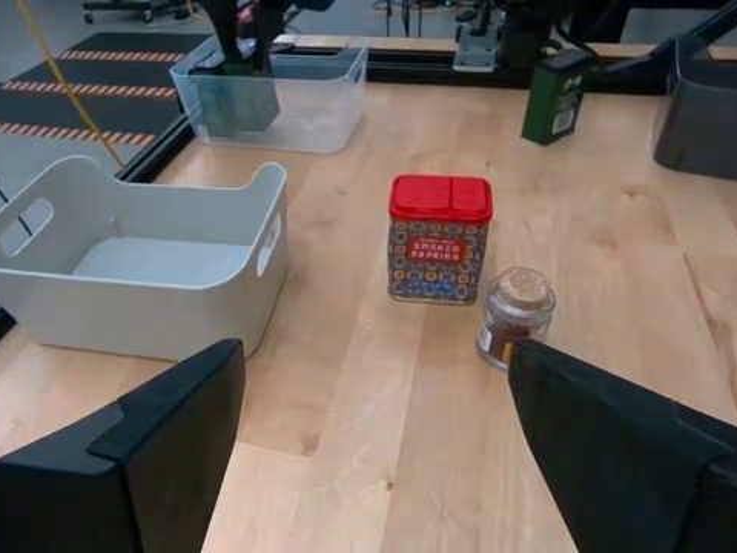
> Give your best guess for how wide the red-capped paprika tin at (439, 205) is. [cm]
about 6.3 cm
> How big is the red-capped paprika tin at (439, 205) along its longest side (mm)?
about 88 mm
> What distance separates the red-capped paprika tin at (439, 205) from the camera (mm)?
about 317 mm
